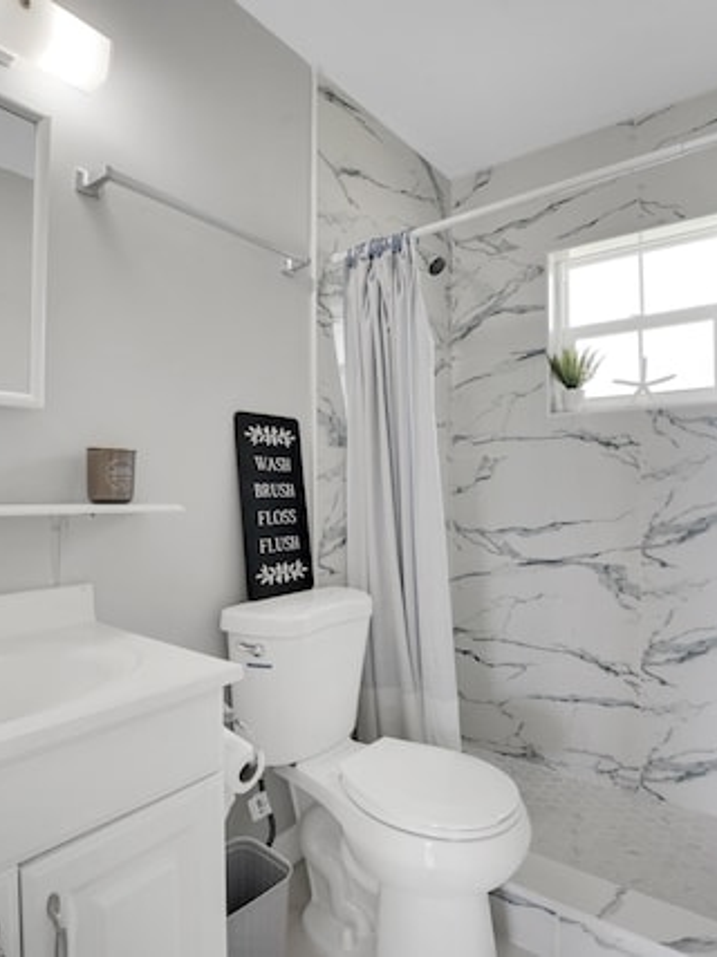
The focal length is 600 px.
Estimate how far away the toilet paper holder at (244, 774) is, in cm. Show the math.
Edges: (226, 725), (231, 808)
Actual size ≈ 15.3 cm
Size in the image = √((231 − 226)² + (808 − 725)²) = 83 px
Distance from the camera = focal length × actual size / size in the image = 600 × 15.3 / 83 = 110.6 cm
